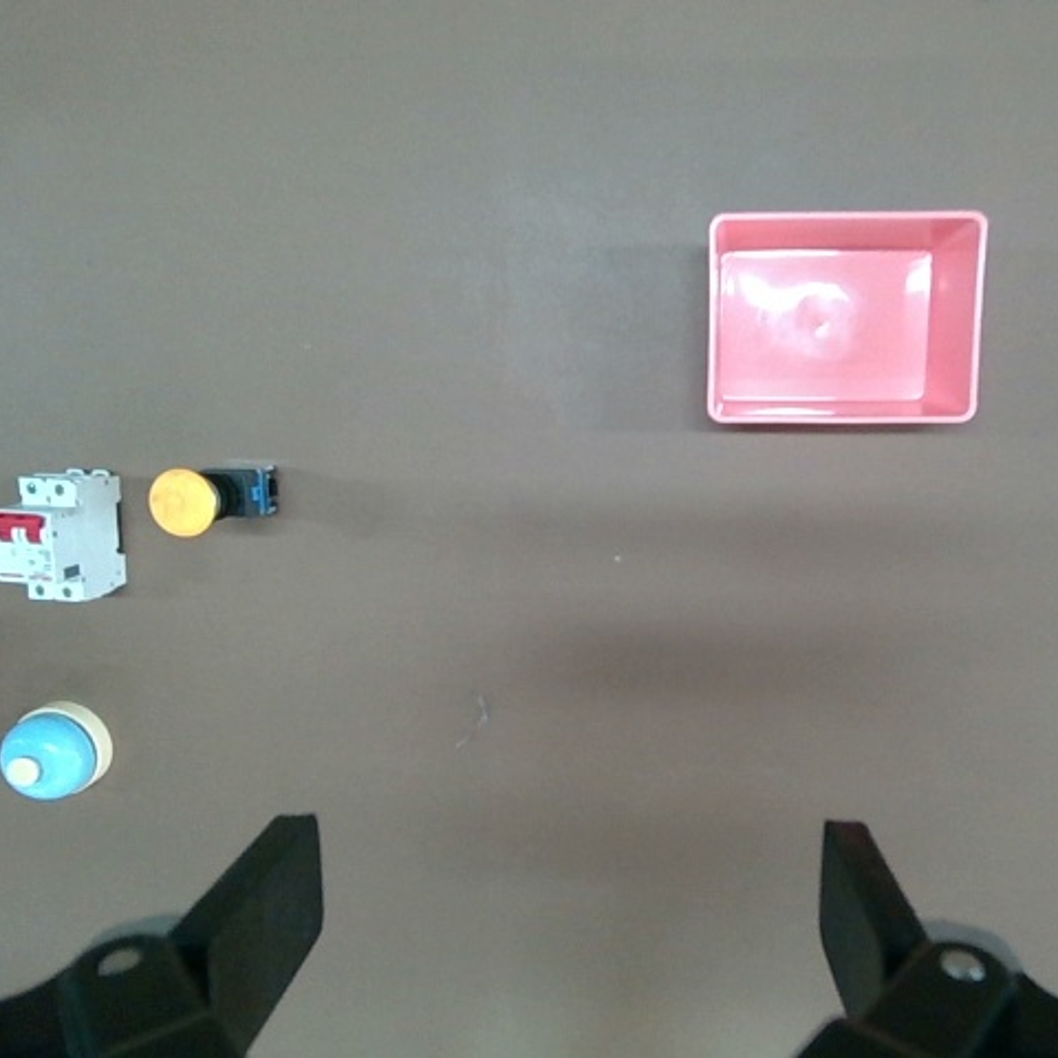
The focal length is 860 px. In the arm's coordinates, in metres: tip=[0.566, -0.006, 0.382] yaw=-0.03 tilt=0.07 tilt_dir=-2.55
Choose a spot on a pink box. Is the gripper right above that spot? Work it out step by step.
Pink box: at (843, 314)
Spot straight below the gripper: (647, 531)
Error right in the picture ≈ 0.119 m
Error up in the picture ≈ 0.134 m
Picture right, in the arm's axes = (cos(yaw), sin(yaw)) = (cos(-0.03), sin(-0.03)) = (1.000, -0.030)
Picture up, in the arm's axes = (-sin(yaw), cos(yaw)) = (0.030, 1.000)
Move = error right × picture right + error up × picture up = 0.119 × (1.000, -0.030) + 0.134 × (0.030, 1.000) = (0.123, 0.130) m
Goal = tip + move = (0.566, -0.006) + (0.123, 0.130) = (0.689, 0.124) m
Distance to move = √(0.123² + 0.130²) = 0.179 m
Lined up (within 0.02 m)? 0.179 ≥ 0.02, so no
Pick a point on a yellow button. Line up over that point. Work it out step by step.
Yellow button: at (181, 494)
Spot straight below the gripper: (647, 531)
Error right in the picture ≈ -0.260 m
Error up in the picture ≈ 0.033 m
Picture right, in the arm's axes = (cos(yaw), sin(yaw)) = (cos(-0.03), sin(-0.03)) = (1.000, -0.030)
Picture up, in the arm's axes = (-sin(yaw), cos(yaw)) = (0.030, 1.000)
Move = error right × picture right + error up × picture up = -0.260 × (1.000, -0.030) + 0.033 × (0.030, 1.000) = (-0.259, 0.041) m
Goal = tip + move = (0.566, -0.006) + (-0.259, 0.041) = (0.307, 0.035) m
Distance to move = √((-0.259)² + 0.041²) = 0.262 m
Lined up before the move (within 0.02 m)? 0.262 ≥ 0.02, so no
